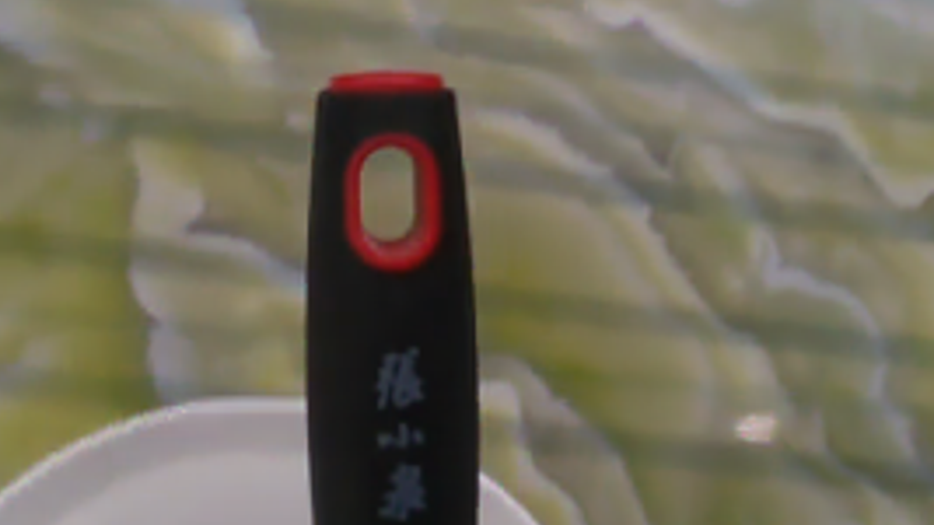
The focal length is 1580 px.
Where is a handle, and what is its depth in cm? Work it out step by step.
Pixel: (393, 285)
Edge pixels: (309, 425), (477, 425)
Span in the image = 477 - 309 = 168 px
True span ≈ 1.6 cm
Distance = focal length · true span / span in the image = 1580 · 1.6 / 168 = 15.0 cm
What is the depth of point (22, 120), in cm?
46.7
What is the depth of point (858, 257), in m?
0.502
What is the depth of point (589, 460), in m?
0.479
